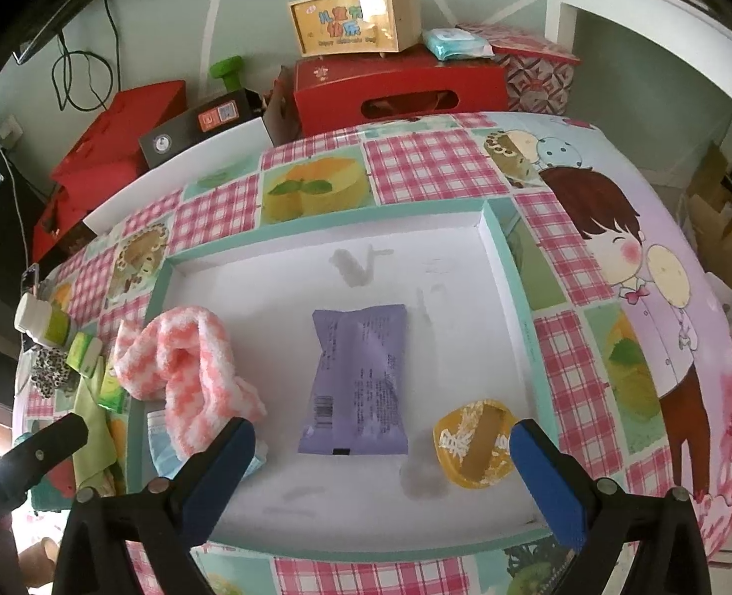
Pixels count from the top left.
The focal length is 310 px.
- the whole purple packet at (x=356, y=377) camera distance: 17.7 cm
- depth at point (x=453, y=160): 29.1 cm
- depth of the yellow cup at (x=476, y=442): 14.6 cm
- distance camera to point (x=540, y=422): 14.5 cm
